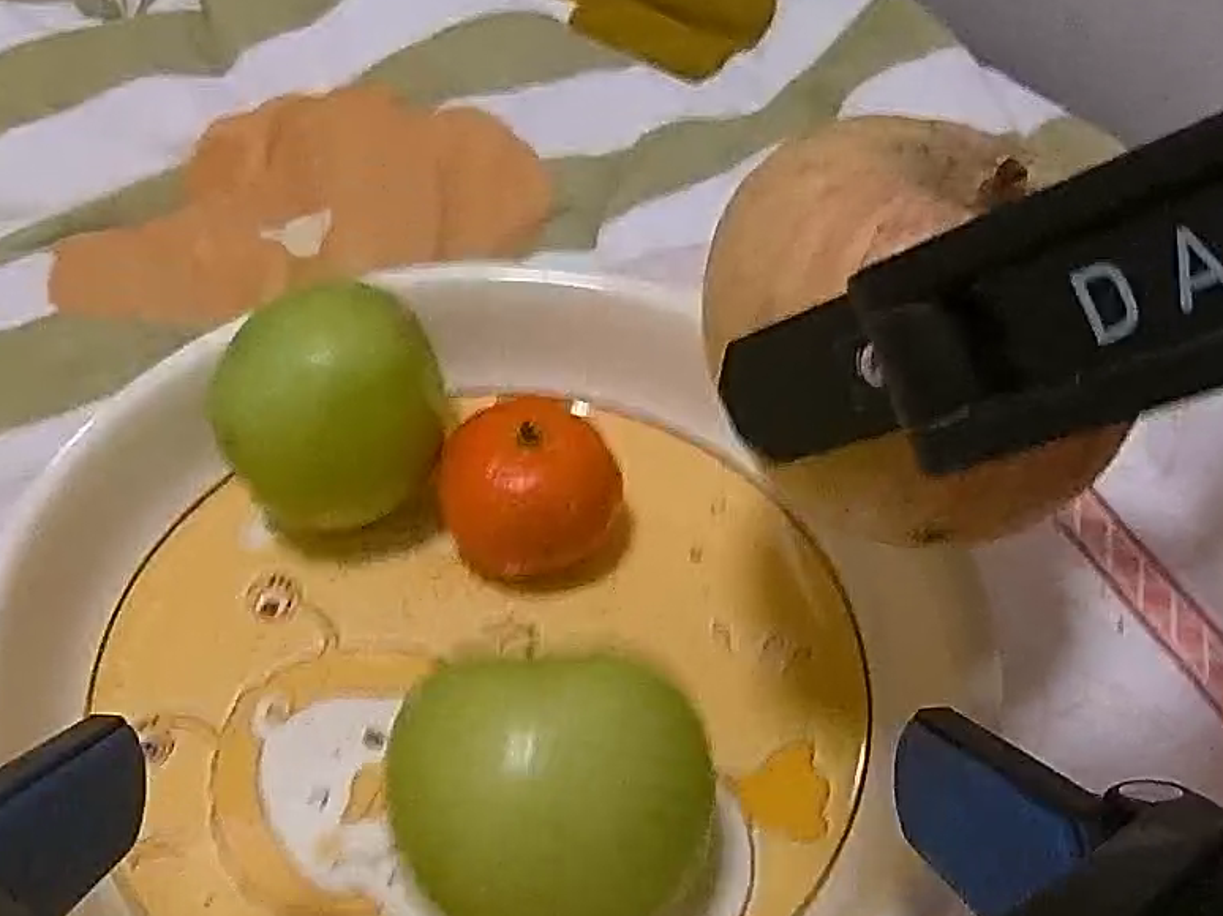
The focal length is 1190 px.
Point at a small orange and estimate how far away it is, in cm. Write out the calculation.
Pixel: (525, 482)
Opposite edges: (446, 528), (609, 447)
Size in pixels = √((609 - 446)² + (528 - 447)²) = 182 px
Real size ≈ 3.8 cm
Distance from the camera = focal length · real size / size in pixels = 1190 · 3.8 / 182 = 24.8 cm
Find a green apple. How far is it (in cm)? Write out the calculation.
Pixel: (552, 790)
Opposite edges: (388, 811), (713, 799)
Size in pixels = √((713 - 388)² + (811 - 799)²) = 325 px
Real size ≈ 5.1 cm
Distance from the camera = focal length · real size / size in pixels = 1190 · 5.1 / 325 = 18.7 cm
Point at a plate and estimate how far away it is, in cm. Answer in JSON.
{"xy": [263, 910], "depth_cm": 20.7}
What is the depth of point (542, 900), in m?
0.171
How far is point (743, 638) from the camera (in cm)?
24.2
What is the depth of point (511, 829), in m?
0.170
